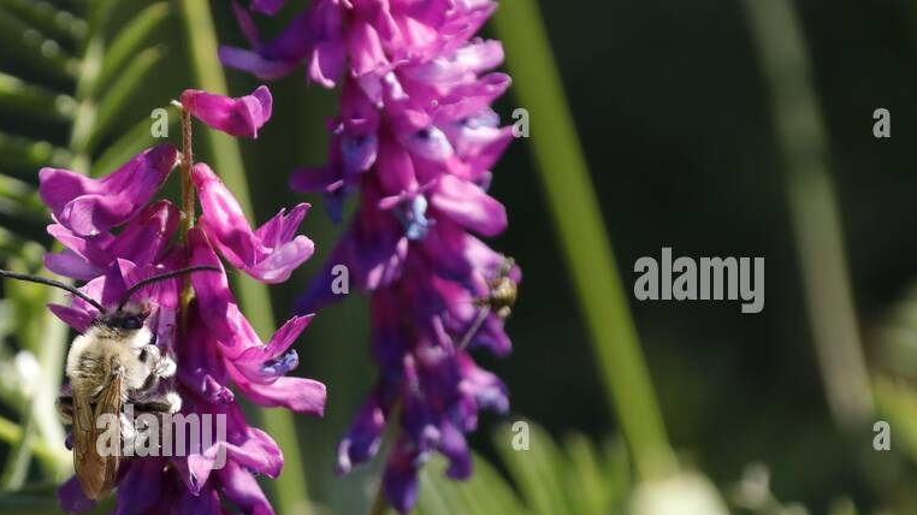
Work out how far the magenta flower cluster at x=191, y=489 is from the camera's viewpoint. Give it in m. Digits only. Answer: 0.140
